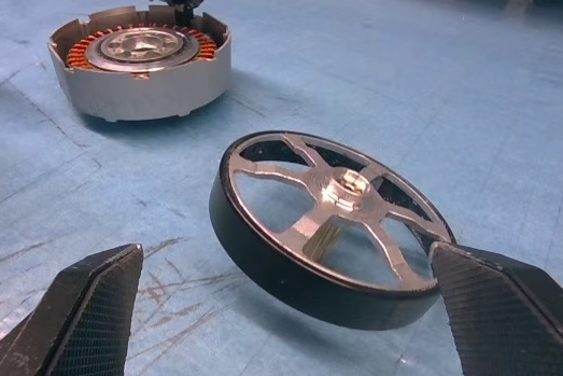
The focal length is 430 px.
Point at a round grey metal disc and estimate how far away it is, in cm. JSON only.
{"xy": [142, 49], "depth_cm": 23.0}
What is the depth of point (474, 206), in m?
0.191
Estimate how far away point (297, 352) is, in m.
0.133
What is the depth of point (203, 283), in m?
0.152
